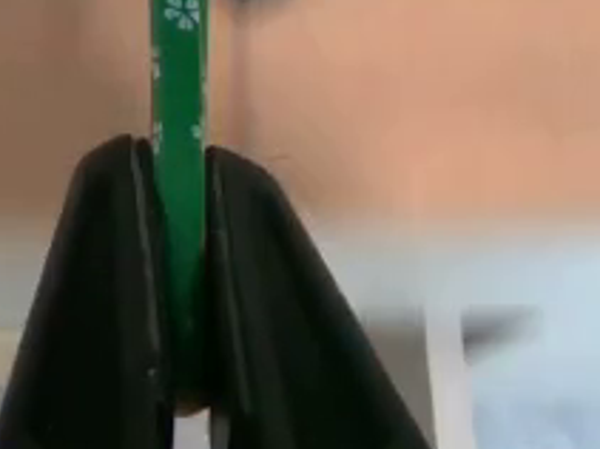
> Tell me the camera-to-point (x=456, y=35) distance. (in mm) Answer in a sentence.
From the viewpoint of this photo, point (x=456, y=35) is 252 mm away.
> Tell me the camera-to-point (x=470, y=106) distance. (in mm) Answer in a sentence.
From the viewpoint of this photo, point (x=470, y=106) is 246 mm away.
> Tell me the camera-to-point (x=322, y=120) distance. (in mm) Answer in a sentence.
From the viewpoint of this photo, point (x=322, y=120) is 238 mm away.
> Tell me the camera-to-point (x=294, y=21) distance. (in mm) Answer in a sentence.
From the viewpoint of this photo, point (x=294, y=21) is 246 mm away.
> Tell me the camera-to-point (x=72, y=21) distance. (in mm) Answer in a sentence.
From the viewpoint of this photo, point (x=72, y=21) is 236 mm away.
